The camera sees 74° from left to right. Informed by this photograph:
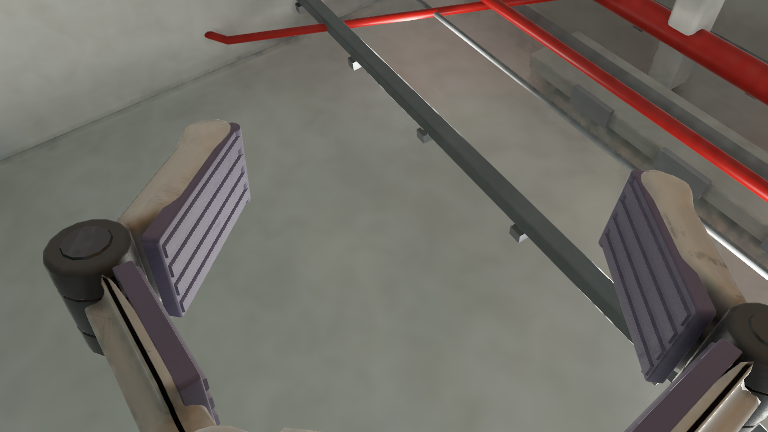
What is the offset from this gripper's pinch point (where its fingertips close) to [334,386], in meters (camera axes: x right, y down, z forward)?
(-0.397, 1.336, 3.874)

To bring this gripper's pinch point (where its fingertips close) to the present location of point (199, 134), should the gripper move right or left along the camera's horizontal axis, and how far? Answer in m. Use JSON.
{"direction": "left", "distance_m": 0.055}

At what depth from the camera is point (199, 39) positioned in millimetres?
6172

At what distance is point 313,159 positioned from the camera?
5.468 meters

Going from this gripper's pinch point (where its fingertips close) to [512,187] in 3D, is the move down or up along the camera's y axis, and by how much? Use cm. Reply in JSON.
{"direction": "up", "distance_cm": 22.6}

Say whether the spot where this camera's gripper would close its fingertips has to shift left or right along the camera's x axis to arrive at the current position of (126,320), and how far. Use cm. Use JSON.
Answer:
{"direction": "left", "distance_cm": 5.3}

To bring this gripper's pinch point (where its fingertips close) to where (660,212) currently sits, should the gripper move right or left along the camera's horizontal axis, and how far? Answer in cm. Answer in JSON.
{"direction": "right", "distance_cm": 4.9}

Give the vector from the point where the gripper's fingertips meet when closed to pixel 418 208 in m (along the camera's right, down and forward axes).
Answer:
(0.321, -0.063, 4.824)

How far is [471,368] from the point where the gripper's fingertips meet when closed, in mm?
4097

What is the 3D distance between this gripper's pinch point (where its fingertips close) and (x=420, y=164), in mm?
5195

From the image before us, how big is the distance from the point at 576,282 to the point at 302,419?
229.2 centimetres

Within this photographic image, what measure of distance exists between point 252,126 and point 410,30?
244.3cm

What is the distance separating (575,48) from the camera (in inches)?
218.08

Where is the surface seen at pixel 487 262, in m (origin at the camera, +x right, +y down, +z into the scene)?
(0.913, 0.410, 4.541)

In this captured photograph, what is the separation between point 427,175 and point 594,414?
102.22 inches

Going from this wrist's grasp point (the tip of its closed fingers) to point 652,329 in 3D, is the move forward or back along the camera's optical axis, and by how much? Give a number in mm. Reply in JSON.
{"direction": "back", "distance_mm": 30}

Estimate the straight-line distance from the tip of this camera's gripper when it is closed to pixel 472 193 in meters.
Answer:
4.952

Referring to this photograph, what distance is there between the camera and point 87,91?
19.327 ft

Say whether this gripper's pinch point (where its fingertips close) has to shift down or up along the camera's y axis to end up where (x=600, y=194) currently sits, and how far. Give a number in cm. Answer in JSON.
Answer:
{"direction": "up", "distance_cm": 19.4}

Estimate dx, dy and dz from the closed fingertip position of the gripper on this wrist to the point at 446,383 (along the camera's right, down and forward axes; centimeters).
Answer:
(46.8, 129.2, 381.1)
